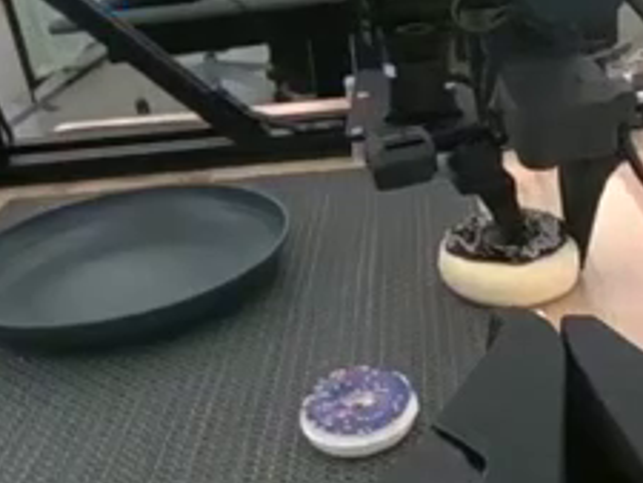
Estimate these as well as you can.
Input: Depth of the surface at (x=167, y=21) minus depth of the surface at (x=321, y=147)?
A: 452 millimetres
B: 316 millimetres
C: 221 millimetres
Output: B
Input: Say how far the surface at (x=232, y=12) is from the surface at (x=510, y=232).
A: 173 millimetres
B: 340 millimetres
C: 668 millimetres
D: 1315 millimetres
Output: C
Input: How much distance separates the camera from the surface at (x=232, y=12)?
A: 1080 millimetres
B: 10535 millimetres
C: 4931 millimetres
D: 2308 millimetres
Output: A
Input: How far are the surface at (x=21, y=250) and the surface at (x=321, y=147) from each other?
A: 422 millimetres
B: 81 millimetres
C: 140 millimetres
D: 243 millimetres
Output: D
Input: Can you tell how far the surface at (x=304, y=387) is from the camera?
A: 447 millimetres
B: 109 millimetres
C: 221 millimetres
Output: A
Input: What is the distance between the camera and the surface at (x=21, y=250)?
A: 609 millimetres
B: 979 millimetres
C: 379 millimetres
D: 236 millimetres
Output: A
